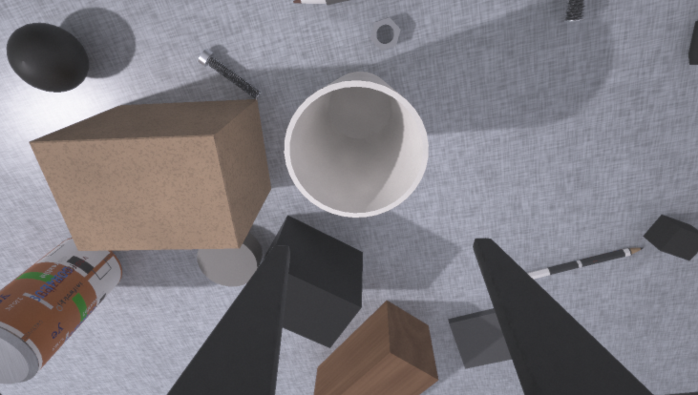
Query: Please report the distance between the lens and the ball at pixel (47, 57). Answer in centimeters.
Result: 25.8 cm
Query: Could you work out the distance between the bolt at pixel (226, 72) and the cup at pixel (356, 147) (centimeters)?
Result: 11.4 cm
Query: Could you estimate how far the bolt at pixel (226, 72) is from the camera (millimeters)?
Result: 291 mm
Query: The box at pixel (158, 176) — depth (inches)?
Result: 9.2 in
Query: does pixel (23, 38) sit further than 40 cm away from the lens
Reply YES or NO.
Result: NO
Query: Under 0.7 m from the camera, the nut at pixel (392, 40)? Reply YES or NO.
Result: YES
